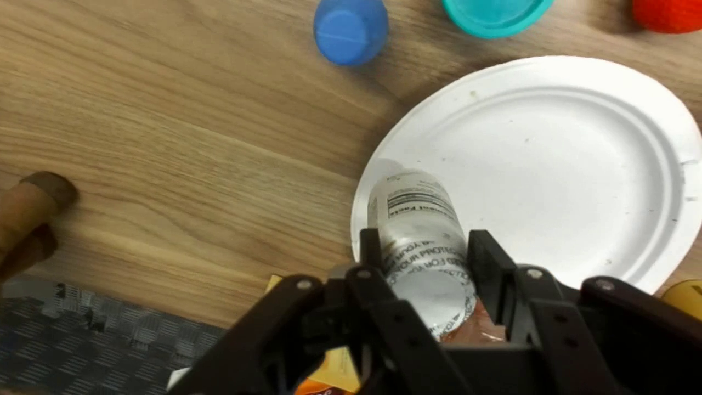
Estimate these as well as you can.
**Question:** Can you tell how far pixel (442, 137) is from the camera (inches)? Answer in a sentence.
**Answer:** Pixel (442, 137) has a depth from the camera of 10 inches.

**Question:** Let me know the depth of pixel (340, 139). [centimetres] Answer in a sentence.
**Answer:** Looking through the camera, pixel (340, 139) is about 26 centimetres away.

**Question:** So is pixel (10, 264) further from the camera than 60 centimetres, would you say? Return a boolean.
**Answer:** False

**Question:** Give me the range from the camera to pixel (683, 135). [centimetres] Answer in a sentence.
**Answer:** Relative to the camera, pixel (683, 135) sits at a depth of 23 centimetres.

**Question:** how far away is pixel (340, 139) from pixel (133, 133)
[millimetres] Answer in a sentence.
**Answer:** The vector from pixel (133, 133) to pixel (340, 139) has a length of 136 millimetres.

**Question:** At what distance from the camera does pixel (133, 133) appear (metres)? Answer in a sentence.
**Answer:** The camera is separated from pixel (133, 133) by 0.26 metres.

